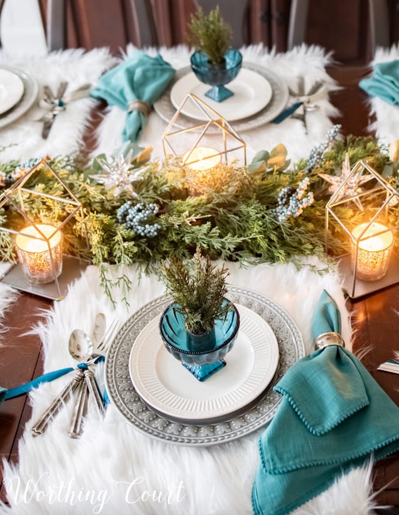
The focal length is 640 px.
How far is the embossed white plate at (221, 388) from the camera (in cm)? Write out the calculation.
Edges: (128, 363), (278, 363)
True size ≈ 20.6 cm
Size in pixels = 278 - 128 = 150 px
Distance = focal length * true size / size in pixels = 640 * 20.6 / 150 = 87.9 cm
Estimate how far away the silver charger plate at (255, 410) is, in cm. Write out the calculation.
Edges: (106, 355), (304, 355)
True size ≈ 27.0 cm
Size in pixels = 304 - 106 = 198 px
Distance = focal length * true size / size in pixels = 640 * 27.0 / 198 = 87.3 cm
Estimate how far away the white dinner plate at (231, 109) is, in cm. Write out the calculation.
Edges: (171, 101), (272, 93)
True size ≈ 23.7 cm
Size in pixels = sqrt((272 - 171)^2 + (101 - 93)^2) = 101 px
Distance = focal length * true size / size in pixels = 640 * 23.7 / 101 = 150.2 cm
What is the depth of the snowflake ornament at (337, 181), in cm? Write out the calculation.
Edges: (346, 152), (362, 211)
True size ≈ 10.4 cm
Size in pixels = sqrt((362 - 346)^2 + (211 - 152)^2) = 61 px
Distance = focal length * true size / size in pixels = 640 * 10.4 / 61 = 109.1 cm
